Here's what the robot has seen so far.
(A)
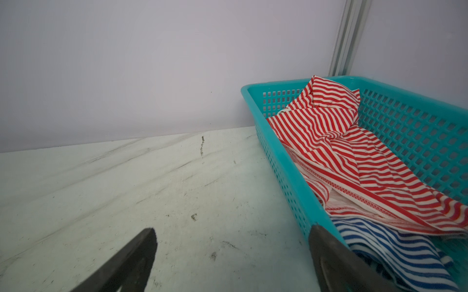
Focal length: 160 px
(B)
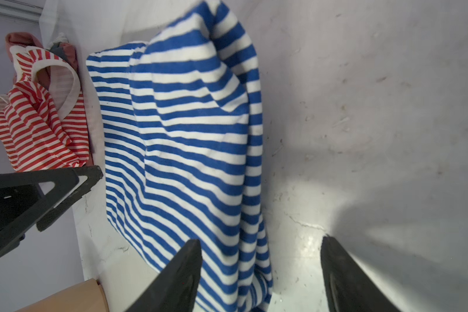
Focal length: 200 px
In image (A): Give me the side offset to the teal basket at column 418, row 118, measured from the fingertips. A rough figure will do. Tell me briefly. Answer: It's 28 cm to the right.
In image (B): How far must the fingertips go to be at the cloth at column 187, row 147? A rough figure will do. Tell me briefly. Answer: 7 cm away.
